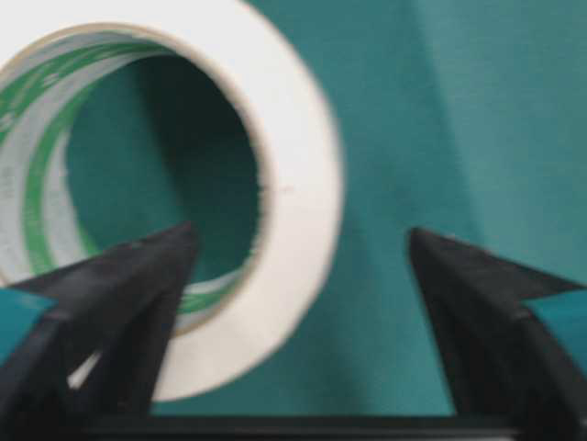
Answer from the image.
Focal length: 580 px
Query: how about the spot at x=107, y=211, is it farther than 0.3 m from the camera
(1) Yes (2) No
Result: (2)
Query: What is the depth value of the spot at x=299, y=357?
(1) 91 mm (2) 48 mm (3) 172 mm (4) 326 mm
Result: (3)
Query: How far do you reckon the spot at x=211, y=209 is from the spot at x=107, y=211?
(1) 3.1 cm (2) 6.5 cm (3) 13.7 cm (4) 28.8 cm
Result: (1)
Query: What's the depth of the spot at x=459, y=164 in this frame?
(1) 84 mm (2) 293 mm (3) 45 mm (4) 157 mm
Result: (4)
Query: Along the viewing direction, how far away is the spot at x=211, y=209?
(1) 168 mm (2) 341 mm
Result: (1)
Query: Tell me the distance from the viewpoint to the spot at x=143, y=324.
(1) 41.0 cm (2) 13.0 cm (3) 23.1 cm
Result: (2)
